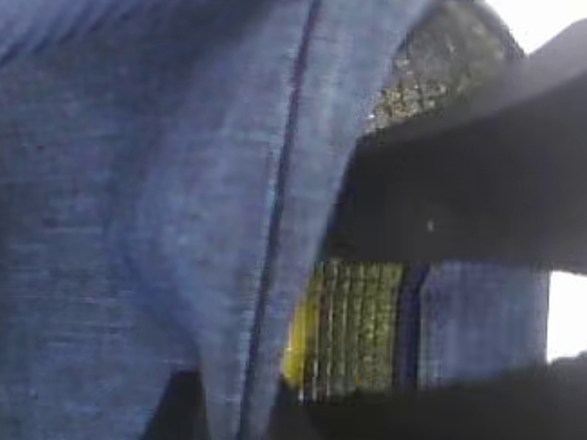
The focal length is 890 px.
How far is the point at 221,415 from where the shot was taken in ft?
0.327

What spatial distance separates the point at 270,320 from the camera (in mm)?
99

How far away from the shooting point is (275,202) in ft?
0.324

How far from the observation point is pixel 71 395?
5.00 inches

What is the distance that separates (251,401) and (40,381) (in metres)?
0.044

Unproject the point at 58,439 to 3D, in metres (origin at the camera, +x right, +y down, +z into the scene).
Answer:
(-0.034, 0.032, 0.128)

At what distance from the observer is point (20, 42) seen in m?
0.102

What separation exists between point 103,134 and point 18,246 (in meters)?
0.023

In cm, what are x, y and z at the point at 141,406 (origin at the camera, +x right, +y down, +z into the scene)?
(-2.1, 2.6, 12.2)

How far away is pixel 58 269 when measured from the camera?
126 mm

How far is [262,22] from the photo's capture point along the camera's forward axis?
0.334ft

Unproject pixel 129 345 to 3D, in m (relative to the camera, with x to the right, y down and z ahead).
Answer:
(-0.023, 0.018, 0.123)

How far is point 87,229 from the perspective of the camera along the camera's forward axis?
0.124 meters

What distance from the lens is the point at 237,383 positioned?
3.94 inches
